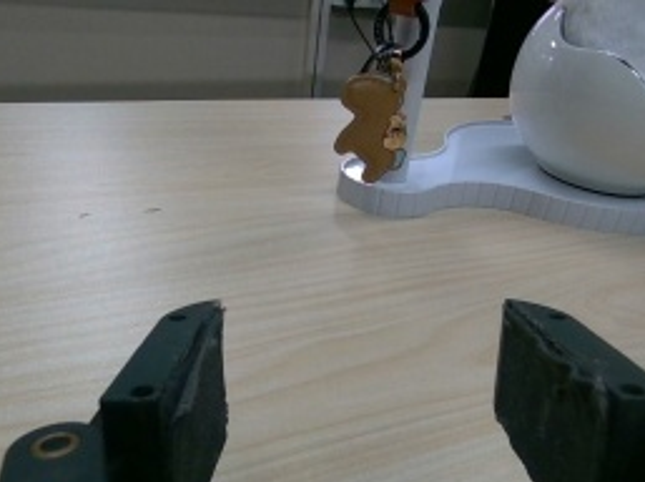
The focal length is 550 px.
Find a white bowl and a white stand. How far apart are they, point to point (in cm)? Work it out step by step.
White bowl: at (606, 136), depth ≈ 28.9 cm
White stand: at (483, 171), depth ≈ 33.3 cm
Difference in the image plane ≈ 5.3 cm
Depth difference = 33.3 − 28.9 = 4.4 cm
Straight-line distance = √(difference in the image plane² + depth difference²) = √(5.3² + 4.4²) = 6.9 cm
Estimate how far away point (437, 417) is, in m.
0.177
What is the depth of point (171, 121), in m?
0.392
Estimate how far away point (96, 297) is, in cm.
21.0
